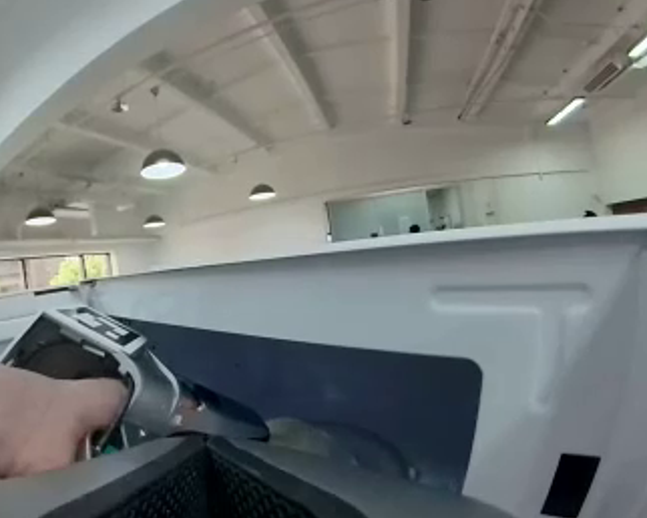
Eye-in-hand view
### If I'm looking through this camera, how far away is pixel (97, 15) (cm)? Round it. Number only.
109

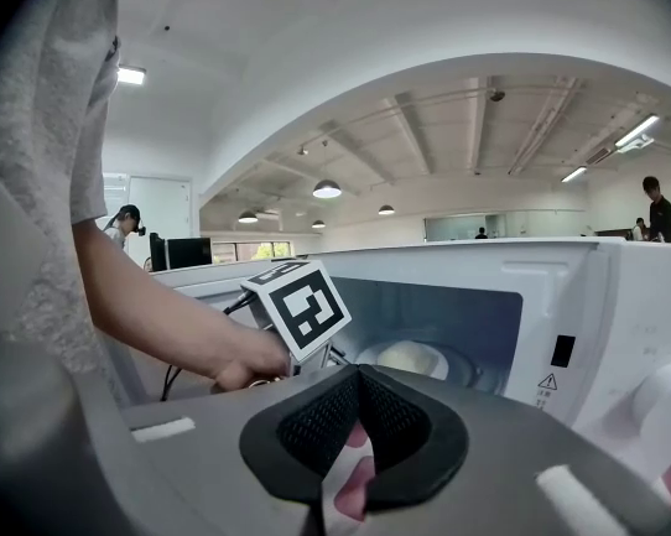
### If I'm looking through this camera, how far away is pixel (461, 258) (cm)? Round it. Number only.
12

